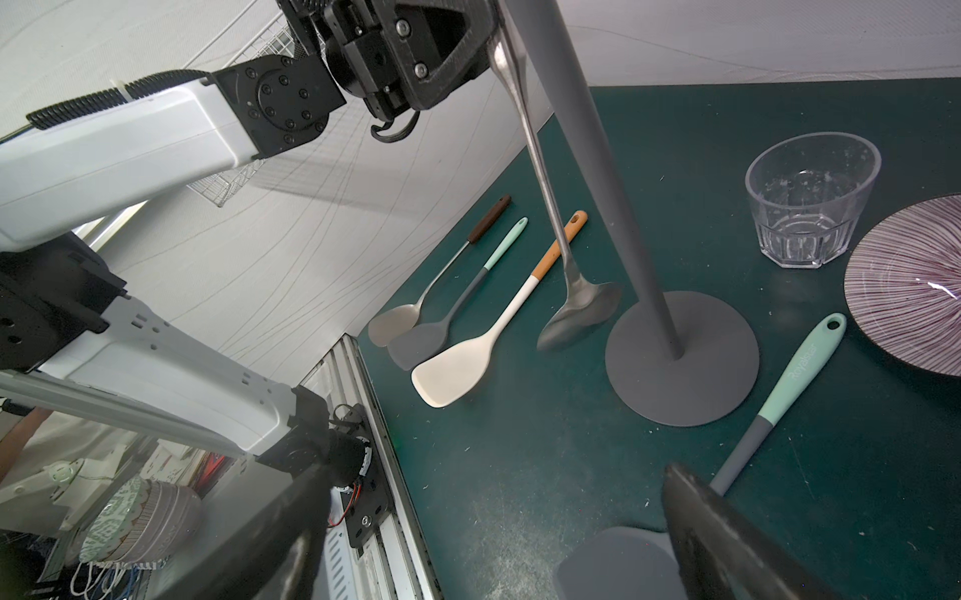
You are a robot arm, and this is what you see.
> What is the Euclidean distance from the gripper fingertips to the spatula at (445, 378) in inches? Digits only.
15.3
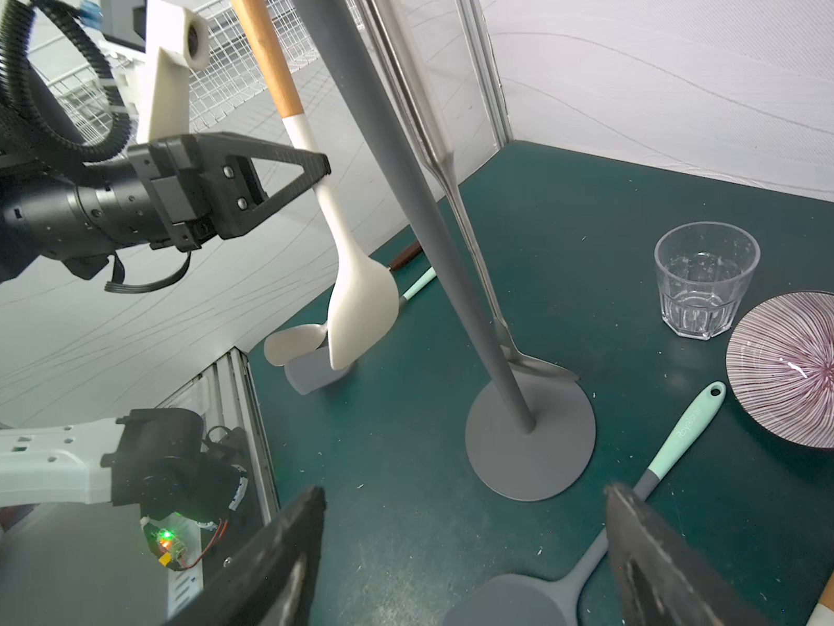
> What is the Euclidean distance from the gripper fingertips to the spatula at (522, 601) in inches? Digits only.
10.6
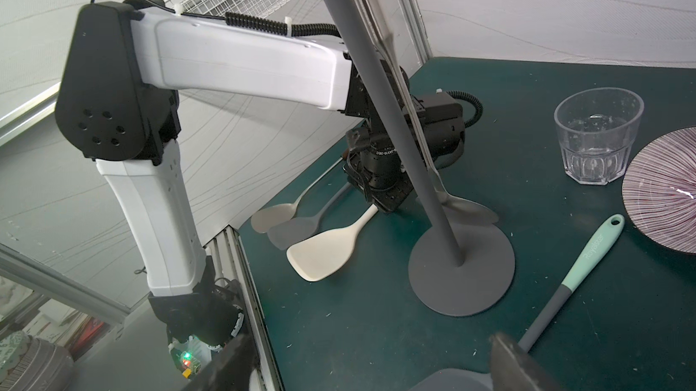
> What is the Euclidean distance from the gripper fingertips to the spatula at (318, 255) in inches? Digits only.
16.0
